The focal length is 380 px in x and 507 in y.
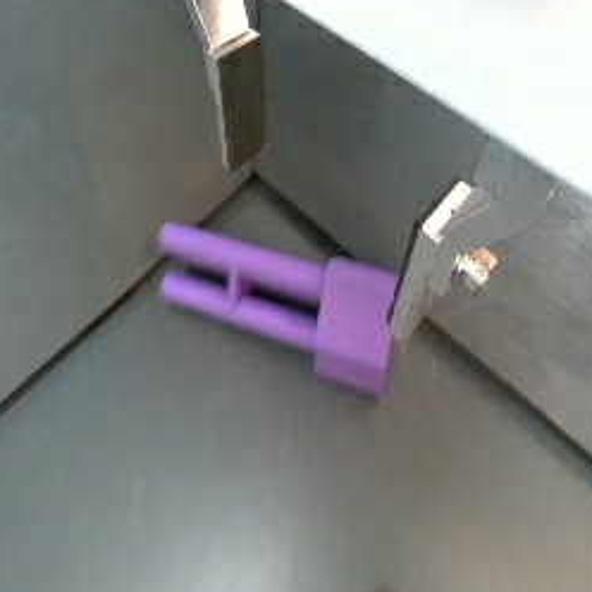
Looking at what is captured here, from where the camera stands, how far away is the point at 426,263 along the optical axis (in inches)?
4.49

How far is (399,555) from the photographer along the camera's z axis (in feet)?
0.617

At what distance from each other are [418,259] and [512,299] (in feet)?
0.438

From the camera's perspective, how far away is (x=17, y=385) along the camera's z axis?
22.2 centimetres

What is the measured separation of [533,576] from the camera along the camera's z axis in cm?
18.3

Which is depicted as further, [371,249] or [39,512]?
[371,249]

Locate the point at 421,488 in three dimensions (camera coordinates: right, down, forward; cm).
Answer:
(6.8, 7.8, 20.3)

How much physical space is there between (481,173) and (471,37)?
37 millimetres

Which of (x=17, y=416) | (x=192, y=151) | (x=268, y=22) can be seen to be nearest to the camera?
(x=17, y=416)

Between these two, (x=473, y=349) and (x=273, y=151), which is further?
(x=273, y=151)

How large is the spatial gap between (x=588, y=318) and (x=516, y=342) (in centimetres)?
3.5

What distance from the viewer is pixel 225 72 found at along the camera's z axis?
149 mm

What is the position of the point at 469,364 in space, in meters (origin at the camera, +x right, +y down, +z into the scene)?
(0.109, 0.032, 0.236)

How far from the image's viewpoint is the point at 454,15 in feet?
0.223

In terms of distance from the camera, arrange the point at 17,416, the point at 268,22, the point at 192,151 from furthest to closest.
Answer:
1. the point at 268,22
2. the point at 192,151
3. the point at 17,416

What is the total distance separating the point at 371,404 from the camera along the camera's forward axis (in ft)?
0.737

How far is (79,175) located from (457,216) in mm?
230

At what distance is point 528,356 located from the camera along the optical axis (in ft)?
0.696

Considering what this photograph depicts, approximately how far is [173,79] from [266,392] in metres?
0.179

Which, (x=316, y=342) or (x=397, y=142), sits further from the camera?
(x=397, y=142)

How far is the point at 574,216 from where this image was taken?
0.203m

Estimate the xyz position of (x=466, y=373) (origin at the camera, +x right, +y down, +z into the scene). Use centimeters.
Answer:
(10.6, 3.6, 23.3)

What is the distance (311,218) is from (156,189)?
4.41 inches
